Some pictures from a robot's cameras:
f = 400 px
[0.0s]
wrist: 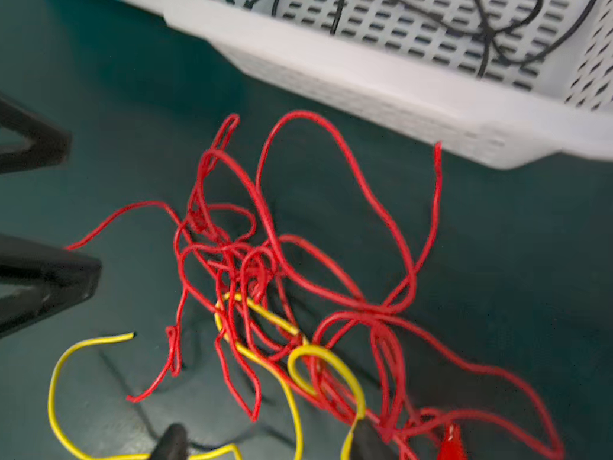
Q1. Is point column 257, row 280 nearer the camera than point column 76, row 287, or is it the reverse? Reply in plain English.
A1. Point column 76, row 287 is in front.

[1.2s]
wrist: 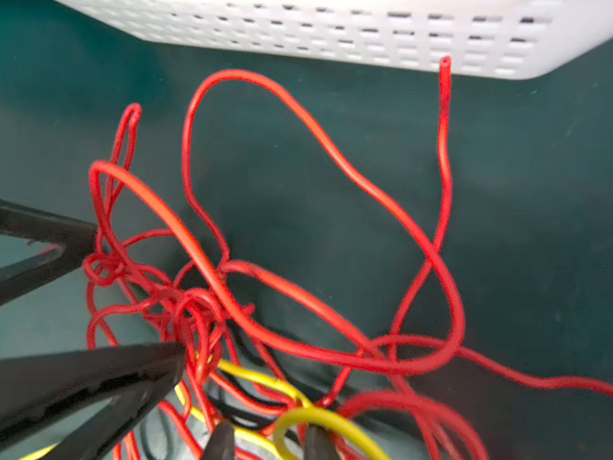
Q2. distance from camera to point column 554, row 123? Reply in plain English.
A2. Roughly 153mm.

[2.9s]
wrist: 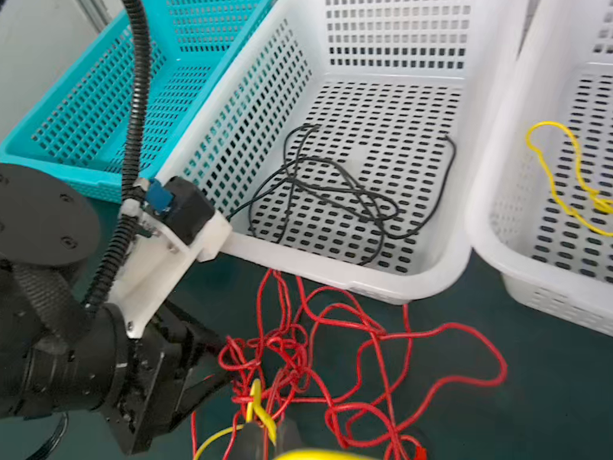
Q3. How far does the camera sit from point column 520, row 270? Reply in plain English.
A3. Roughly 233mm.

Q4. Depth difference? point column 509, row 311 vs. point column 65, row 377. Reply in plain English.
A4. Roughly 129mm.

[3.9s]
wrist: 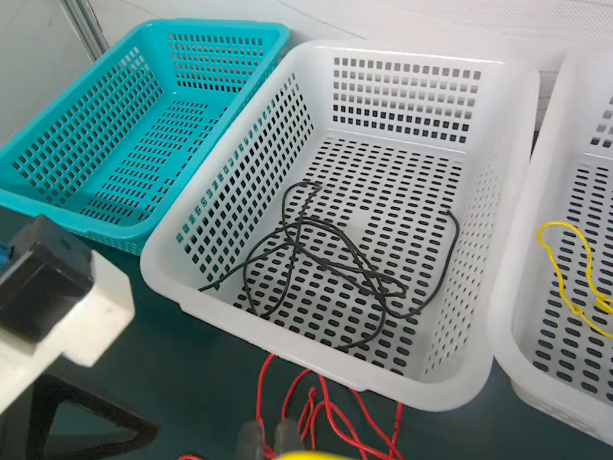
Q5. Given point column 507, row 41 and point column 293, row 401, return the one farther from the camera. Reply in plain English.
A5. Point column 507, row 41.

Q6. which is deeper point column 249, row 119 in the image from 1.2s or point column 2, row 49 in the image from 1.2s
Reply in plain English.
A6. It's point column 2, row 49 in the image from 1.2s.

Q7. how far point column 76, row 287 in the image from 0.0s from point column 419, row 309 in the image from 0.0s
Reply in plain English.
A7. approx 168mm

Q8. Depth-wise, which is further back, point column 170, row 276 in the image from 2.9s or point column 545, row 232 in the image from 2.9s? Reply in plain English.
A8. Point column 545, row 232 in the image from 2.9s is further away.

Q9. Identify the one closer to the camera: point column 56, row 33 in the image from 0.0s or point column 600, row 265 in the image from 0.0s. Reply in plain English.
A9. Point column 600, row 265 in the image from 0.0s, by the look of it.

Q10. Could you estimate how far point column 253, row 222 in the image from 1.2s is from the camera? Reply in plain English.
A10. 175mm, roughly.

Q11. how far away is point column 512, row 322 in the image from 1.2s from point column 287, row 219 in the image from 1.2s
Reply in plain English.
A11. roughly 89mm

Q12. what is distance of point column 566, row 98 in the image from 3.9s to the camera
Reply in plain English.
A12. 361mm, roughly.

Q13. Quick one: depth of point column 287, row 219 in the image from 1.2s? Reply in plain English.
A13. 171mm.

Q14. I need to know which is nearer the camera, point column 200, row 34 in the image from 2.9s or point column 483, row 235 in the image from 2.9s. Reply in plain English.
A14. Point column 483, row 235 in the image from 2.9s, it seems.

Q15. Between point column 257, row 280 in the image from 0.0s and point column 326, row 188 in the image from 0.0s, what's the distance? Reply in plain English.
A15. approx 69mm

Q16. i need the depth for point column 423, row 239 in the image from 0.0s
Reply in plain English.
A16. Close to 231mm.

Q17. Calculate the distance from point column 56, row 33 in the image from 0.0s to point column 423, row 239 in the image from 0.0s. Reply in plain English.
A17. 353mm or so.

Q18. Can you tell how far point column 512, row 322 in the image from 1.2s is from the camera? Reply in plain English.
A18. 147mm from the camera.

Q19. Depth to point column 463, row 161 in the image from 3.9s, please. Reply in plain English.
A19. Around 476mm.

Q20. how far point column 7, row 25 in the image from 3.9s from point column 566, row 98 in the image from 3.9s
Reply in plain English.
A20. About 764mm.

